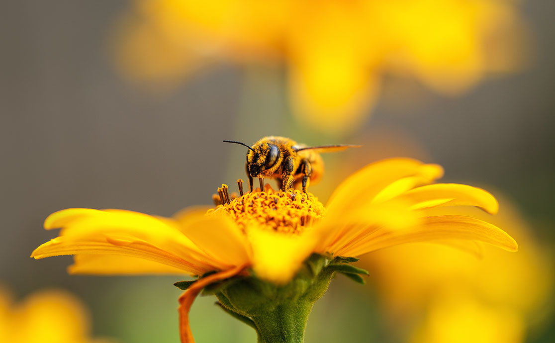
Q1. Work out which of the bee at (x=286, y=161) and the point at (x=127, y=225) is closer to the camera.
A1. the point at (x=127, y=225)

Q2. distance from camera to the curled petal at (x=439, y=234), in cm?
A2. around 10.2 centimetres

Q3. If you measured straight from the curled petal at (x=439, y=234) to the point at (x=234, y=294) with a ruler, what would you get, in cm?
A3. around 2.5 centimetres

Q4. How far away from the viewer does the point at (x=166, y=236) sit, in cm?
A4. around 9.7 centimetres

Q5. Now find how far the point at (x=318, y=277) is from the bee at (x=286, y=161). I need it in cm.
A5. around 2.8 centimetres

Q6. how far between the point at (x=166, y=236) and the point at (x=127, y=225)
I need it in cm.
A6. around 0.5 centimetres

Q7. depth from camera for the point at (x=318, y=277)
I need it in cm.
A7. around 10.7 centimetres

Q8. i need the depth for the point at (x=234, y=294)
I need it in cm.
A8. around 10.4 centimetres

